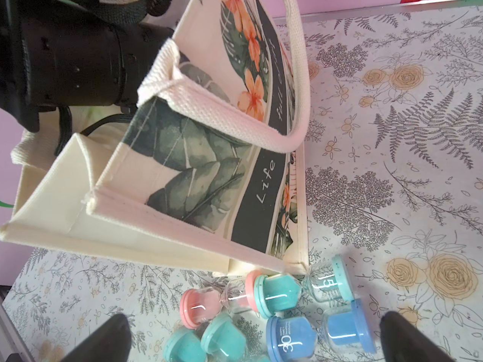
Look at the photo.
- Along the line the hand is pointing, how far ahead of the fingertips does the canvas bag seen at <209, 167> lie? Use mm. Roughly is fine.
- 97 mm
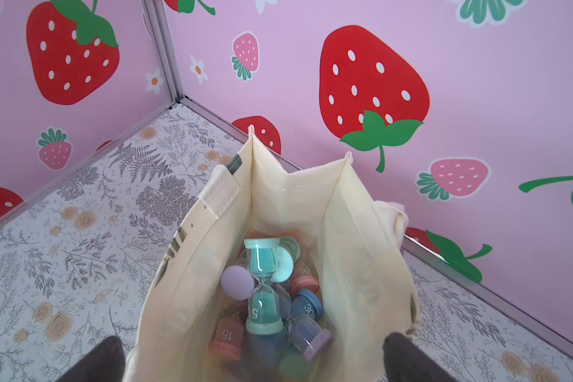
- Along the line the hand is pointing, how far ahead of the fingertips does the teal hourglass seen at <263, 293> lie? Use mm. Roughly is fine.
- 175 mm
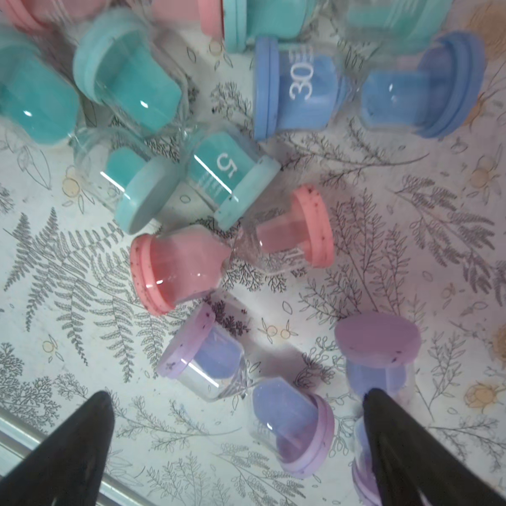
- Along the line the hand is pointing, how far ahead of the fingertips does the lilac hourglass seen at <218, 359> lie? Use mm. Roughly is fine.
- 49 mm
